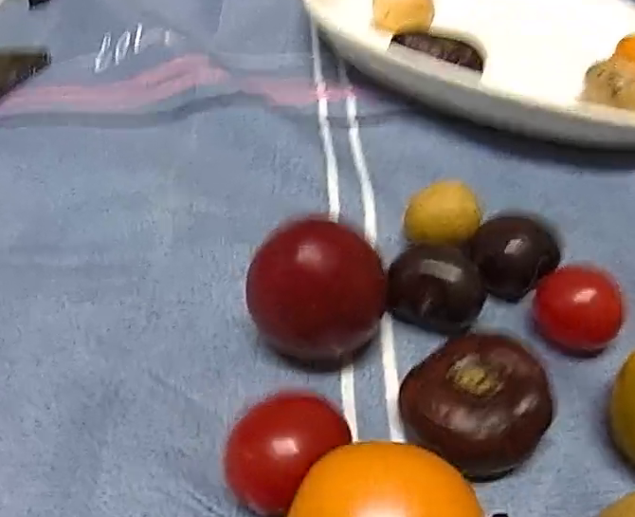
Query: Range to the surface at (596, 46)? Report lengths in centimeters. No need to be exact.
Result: 35 cm
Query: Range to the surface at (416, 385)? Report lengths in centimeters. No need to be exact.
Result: 15 cm
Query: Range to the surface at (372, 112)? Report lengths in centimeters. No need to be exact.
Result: 27 cm
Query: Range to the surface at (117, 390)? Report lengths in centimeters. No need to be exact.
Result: 17 cm
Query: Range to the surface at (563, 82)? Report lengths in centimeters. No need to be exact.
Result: 31 cm
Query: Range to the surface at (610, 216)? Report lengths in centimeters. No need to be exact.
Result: 23 cm
